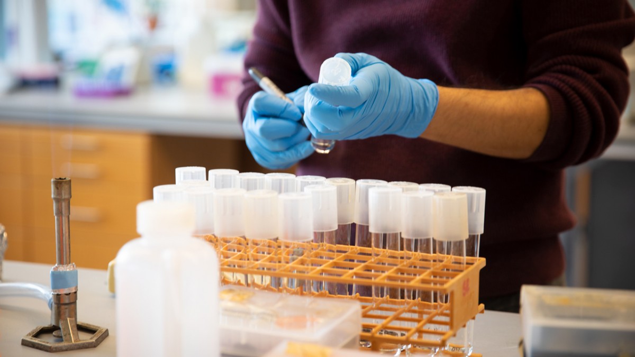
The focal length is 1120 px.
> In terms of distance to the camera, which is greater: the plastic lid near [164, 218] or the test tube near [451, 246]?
The test tube.
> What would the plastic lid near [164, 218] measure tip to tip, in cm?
4.4 cm, roughly.
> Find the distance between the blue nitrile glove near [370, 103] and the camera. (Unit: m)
Close to 1.076 m.
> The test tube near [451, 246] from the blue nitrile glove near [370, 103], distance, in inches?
It comes to 6.8 in.
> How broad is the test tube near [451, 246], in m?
I'd put it at 0.025 m.
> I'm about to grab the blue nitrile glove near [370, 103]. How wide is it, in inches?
3.2 in
